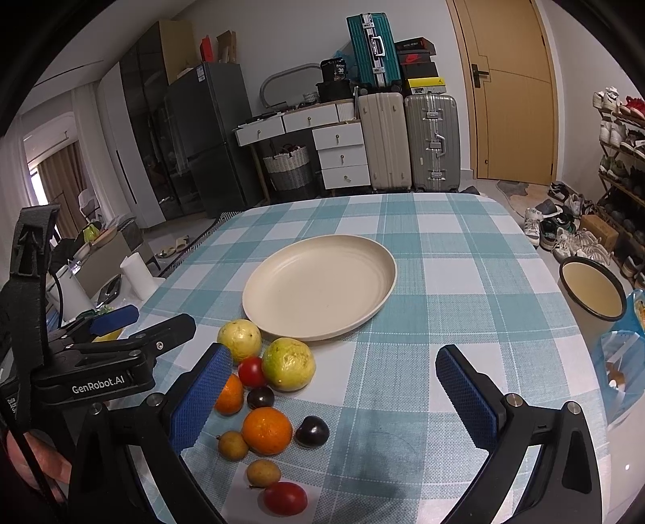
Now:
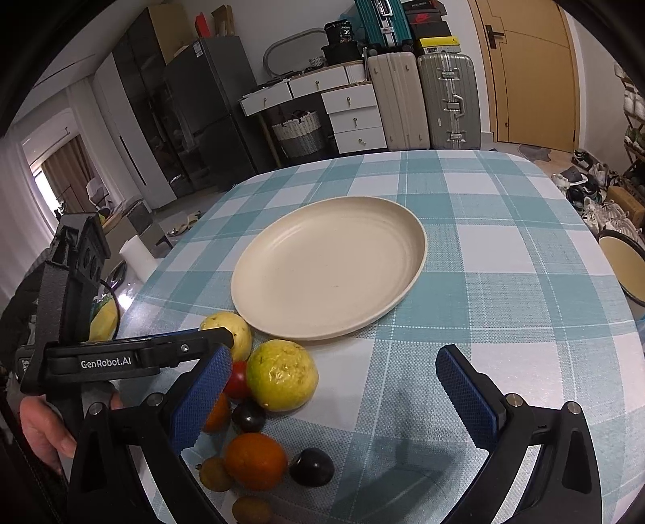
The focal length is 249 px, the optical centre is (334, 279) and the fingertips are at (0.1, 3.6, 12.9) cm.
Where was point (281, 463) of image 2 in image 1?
[288, 430]
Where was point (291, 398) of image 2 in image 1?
[298, 378]
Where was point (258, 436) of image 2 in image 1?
[270, 410]
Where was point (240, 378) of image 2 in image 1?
[254, 368]
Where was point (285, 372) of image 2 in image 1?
[294, 357]
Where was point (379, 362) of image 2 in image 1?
[360, 357]
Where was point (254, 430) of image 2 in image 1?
[267, 406]
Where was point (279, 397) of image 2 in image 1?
[290, 376]
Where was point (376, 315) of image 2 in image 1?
[356, 323]
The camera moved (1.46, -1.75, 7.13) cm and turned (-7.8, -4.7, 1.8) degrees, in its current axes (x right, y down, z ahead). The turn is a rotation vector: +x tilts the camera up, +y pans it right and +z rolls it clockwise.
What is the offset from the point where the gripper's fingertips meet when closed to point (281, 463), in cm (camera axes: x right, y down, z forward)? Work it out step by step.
Same point in image 1: (288, 430)
Lens distortion: too large to triangulate
Depth ~ 12.4 cm
Right of the camera ~ -3.3 cm
Down from the camera ~ 11.8 cm
Offset = (right, down, depth) - fingertips = (-3.3, 11.8, 12.4) - (0.1, 3.6, 12.9) = (-3.4, 8.2, -0.5) cm
Is that point where the fingertips would close? no
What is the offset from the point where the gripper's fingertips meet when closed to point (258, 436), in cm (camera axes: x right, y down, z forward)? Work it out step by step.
Same point in image 1: (270, 410)
Lens distortion: too large to triangulate
Depth ~ 13.4 cm
Right of the camera ~ -5.0 cm
Down from the camera ~ 10.3 cm
Offset = (right, down, depth) - fingertips = (-5.0, 10.3, 13.4) - (0.1, 3.6, 12.9) = (-5.1, 6.7, 0.5) cm
Is that point where the fingertips would close? no
